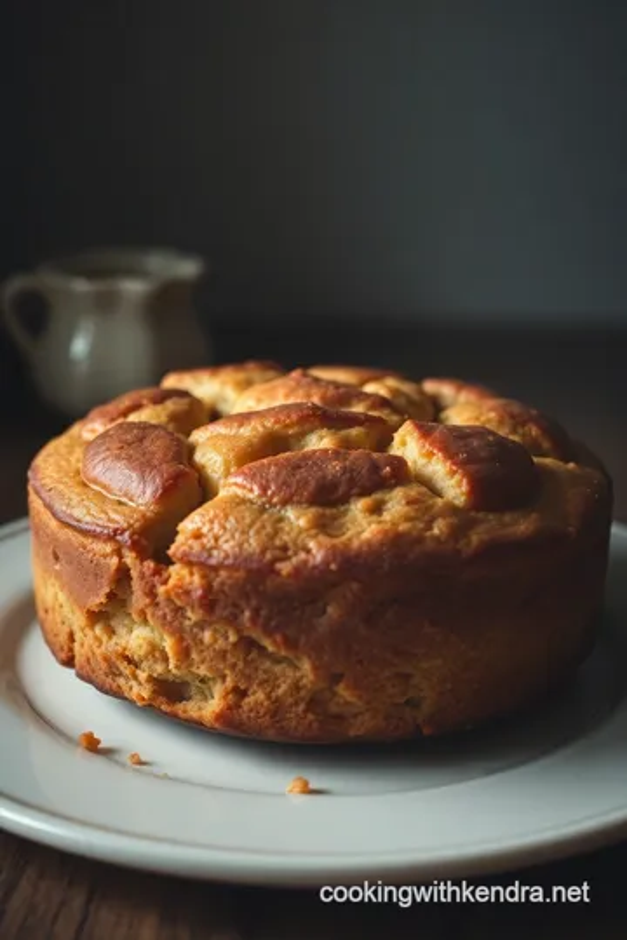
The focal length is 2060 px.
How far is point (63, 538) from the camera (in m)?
0.738
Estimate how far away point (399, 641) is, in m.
0.691
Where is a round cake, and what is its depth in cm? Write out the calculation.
Position in the image: (321, 550)
Endpoints: (33, 540), (603, 561)
Apparent span = √((603 − 33)² + (561 − 540)²) = 570 px
Physical span ≈ 19.7 cm
Depth = focal length × physical span / apparent span = 2060 × 19.7 / 570 = 71.2 cm
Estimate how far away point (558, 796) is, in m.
0.676
